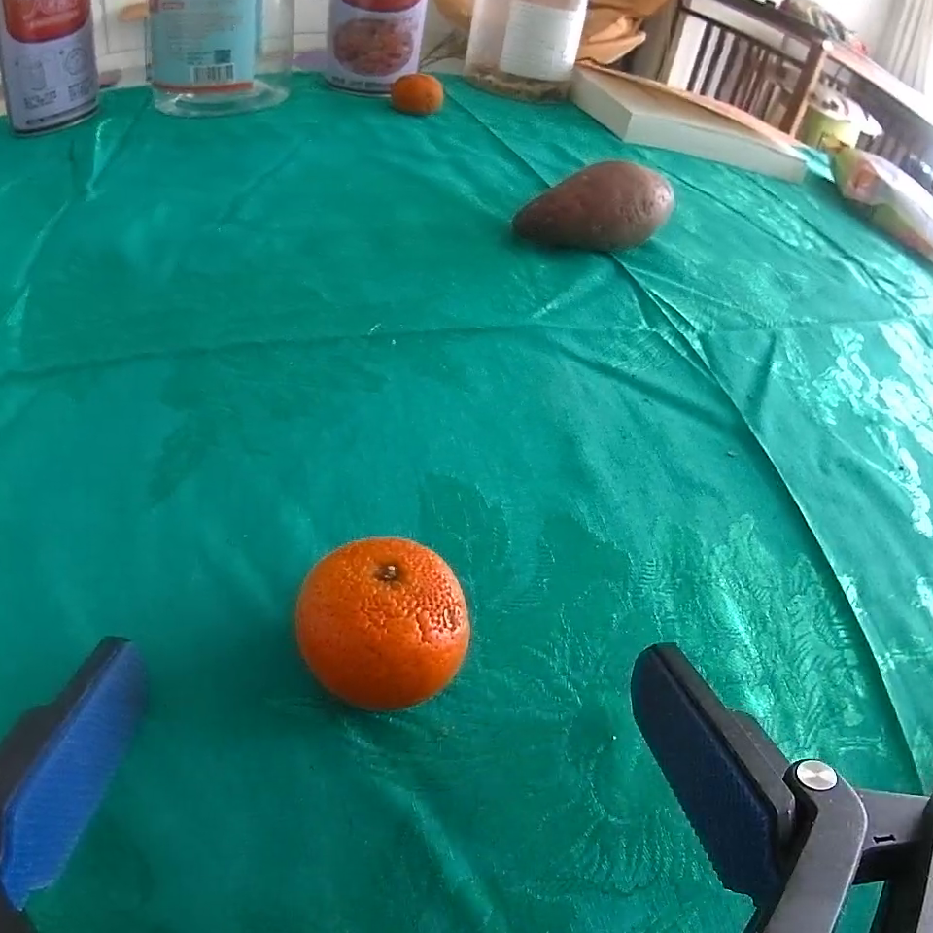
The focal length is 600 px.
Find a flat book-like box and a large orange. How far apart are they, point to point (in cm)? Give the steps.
Flat book-like box: pixel (684, 122), depth ≈ 33.6 cm
Large orange: pixel (383, 648), depth ≈ 9.9 cm
Difference in the image plane ≈ 35.2 cm
Depth difference = 33.6 - 9.9 = 23.7 cm
Straight-line distance = √(difference in the image plane² + depth difference²) = √(35.2² + 23.7²) = 42.4 cm
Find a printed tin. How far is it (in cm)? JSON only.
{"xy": [383, 9], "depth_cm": 28.5}
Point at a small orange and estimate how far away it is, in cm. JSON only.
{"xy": [417, 93], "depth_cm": 30.3}
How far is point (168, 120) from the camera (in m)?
0.289
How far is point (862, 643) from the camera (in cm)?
13.0
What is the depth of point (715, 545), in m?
0.147
